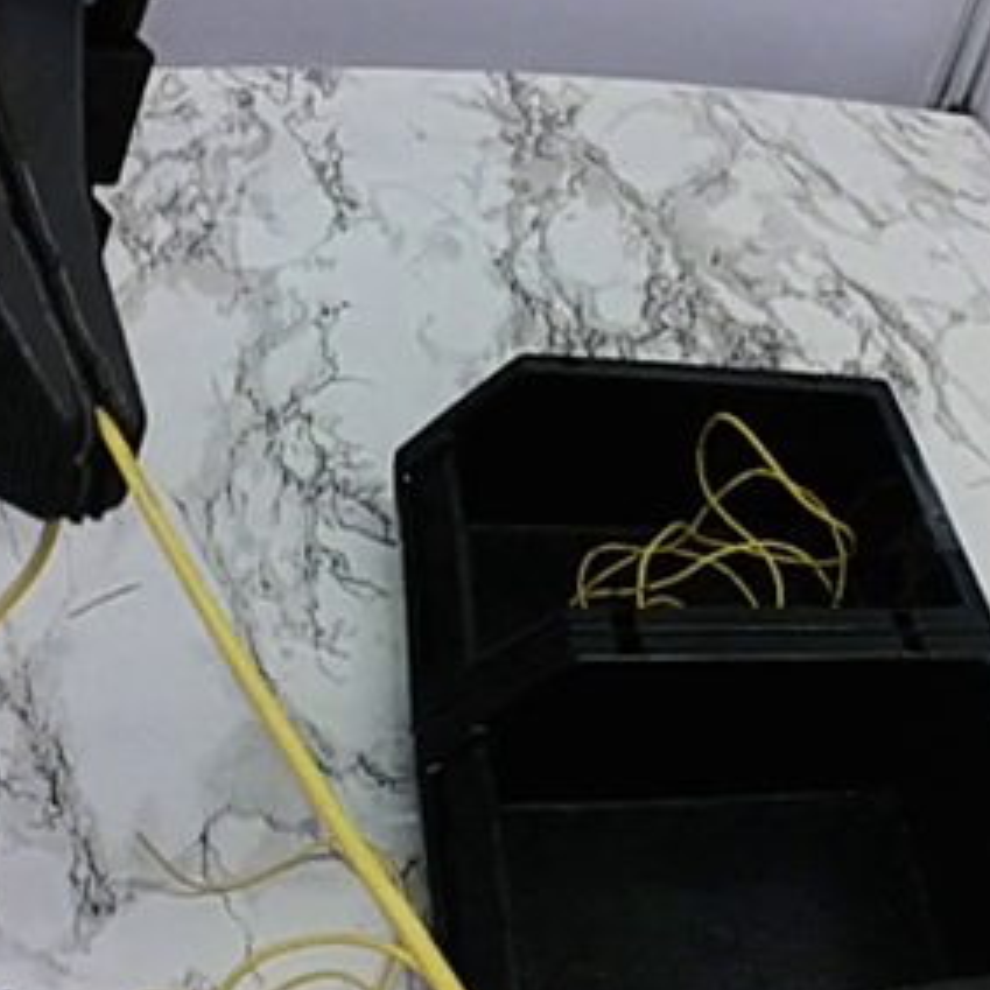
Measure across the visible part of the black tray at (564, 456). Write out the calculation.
Real size ≈ 18.1 cm
Opposite edges: (404, 553), (922, 468)
Size in pixels = √((922 - 404)² + (553 - 468)²) = 525 px
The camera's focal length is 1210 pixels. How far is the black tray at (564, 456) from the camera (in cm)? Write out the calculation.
Distance = focal length · real size / size in pixels = 1210 · 18.1 / 525 = 41.7 cm
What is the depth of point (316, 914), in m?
0.341
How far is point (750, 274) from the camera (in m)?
0.619
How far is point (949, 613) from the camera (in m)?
0.366
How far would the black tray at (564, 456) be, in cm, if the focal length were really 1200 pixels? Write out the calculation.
Distance = focal length · real size / size in pixels = 1200 · 18.1 / 525 = 41.4 cm
